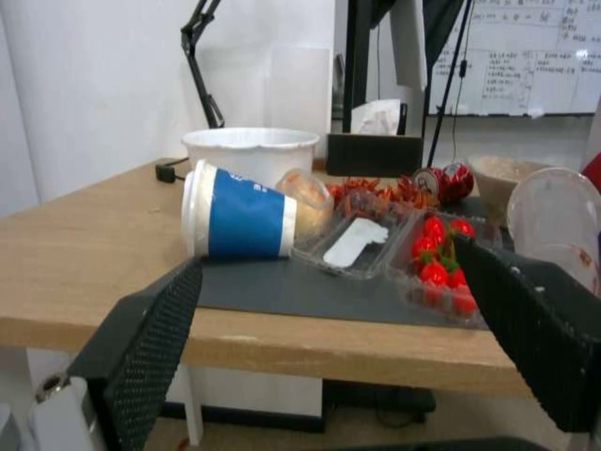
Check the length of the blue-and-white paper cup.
117 millimetres

